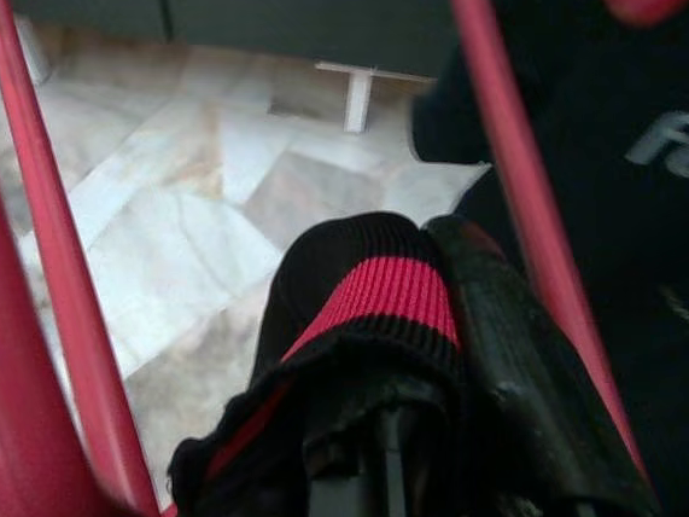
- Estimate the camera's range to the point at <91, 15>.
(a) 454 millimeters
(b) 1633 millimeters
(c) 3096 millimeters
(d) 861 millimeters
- d
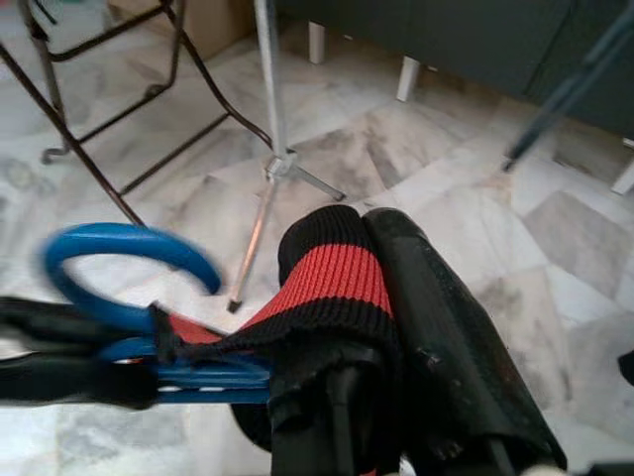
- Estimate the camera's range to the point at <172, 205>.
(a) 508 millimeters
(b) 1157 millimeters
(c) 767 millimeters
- b
